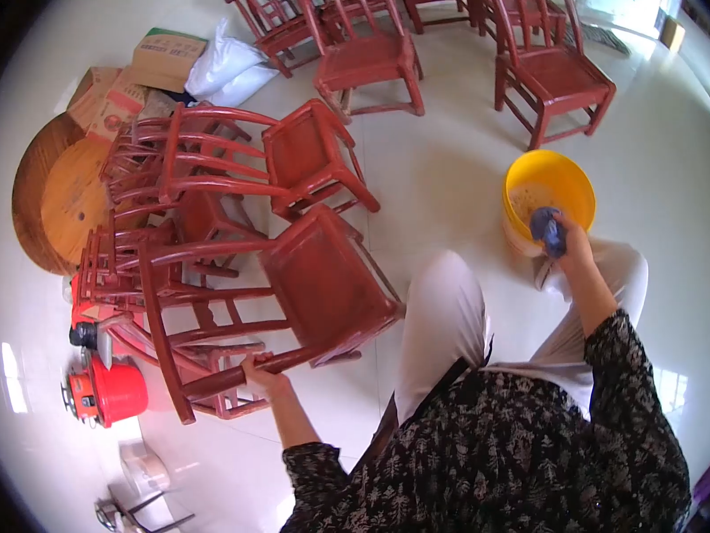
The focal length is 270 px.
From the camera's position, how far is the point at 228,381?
1.385 ft

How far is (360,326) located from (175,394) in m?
0.419

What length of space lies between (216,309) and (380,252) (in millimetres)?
583

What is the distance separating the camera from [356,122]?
1149 mm

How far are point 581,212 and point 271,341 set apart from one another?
4.208 ft

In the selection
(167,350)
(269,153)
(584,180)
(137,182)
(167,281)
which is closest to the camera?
(167,350)

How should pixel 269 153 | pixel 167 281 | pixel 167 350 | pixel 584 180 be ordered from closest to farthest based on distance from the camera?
pixel 167 350, pixel 584 180, pixel 269 153, pixel 167 281

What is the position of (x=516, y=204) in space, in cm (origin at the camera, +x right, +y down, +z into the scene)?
(49.0, -19.1, 71.5)

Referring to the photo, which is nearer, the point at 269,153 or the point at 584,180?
the point at 584,180

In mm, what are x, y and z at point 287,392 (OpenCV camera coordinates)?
(-124, 225, 444)

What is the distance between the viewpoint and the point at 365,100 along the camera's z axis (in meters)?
1.094

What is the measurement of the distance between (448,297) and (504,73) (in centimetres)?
81.4

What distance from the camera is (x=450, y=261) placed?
45.5 cm

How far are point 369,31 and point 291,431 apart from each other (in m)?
1.260

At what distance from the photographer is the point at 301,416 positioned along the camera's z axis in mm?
422

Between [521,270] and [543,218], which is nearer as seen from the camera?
[543,218]

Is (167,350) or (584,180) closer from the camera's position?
(167,350)

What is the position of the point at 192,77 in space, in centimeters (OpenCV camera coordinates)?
(-109.2, -123.6, 123.6)

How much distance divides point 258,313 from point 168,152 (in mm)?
737

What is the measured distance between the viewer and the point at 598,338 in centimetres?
26.8

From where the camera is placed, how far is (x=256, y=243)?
0.777 metres

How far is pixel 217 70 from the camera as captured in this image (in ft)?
3.932

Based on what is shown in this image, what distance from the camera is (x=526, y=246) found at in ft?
2.310
